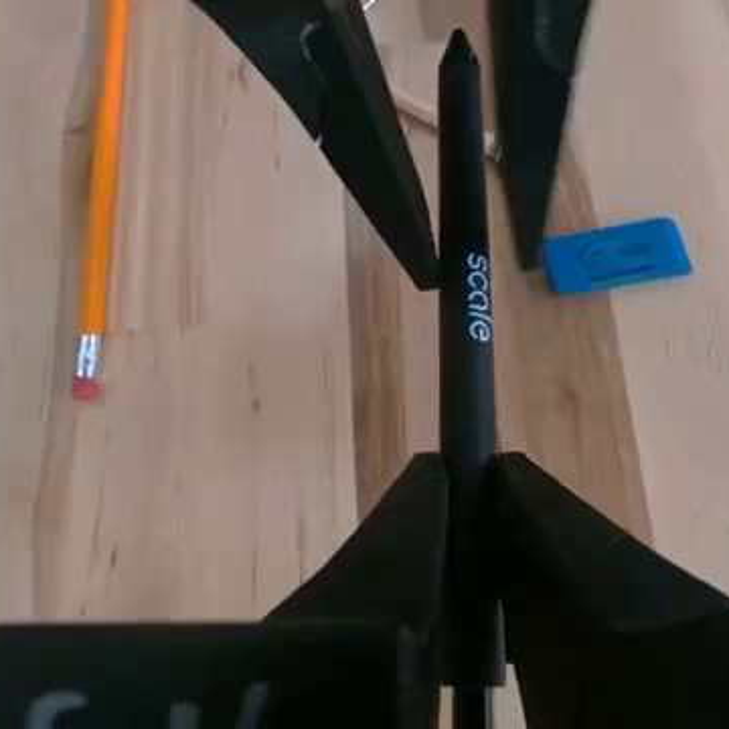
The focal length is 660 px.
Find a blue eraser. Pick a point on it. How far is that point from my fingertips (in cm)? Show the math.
Where the fingertips would meet: pixel (474, 476), depth ≈ 10.9 cm
Blue eraser: pixel (602, 260), depth ≈ 21.6 cm
Forward = object depth - fingertip depth = 21.6 - 10.9 = 10.7 cm
Right of the fingertips ≈ 5.2 cm
Down from the fingertips ≈ -5.3 cm
Straight-line distance = √(forward² + right² + down²) = √(10.7² + 5.2² + (-5.3)²) = 13.0 cm
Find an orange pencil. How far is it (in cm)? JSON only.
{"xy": [102, 205], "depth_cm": 22.7}
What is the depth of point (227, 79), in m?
0.248
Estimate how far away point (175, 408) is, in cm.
20.8
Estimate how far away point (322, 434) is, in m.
0.205
